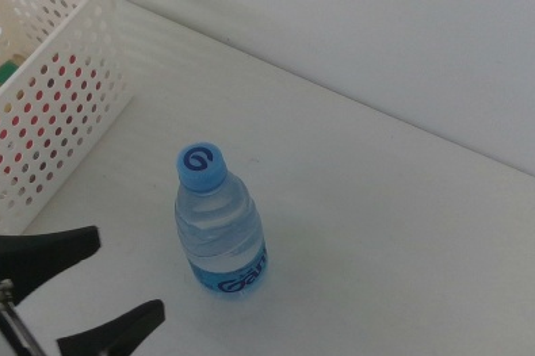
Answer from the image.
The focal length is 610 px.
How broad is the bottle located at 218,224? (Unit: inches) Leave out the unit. 2.4
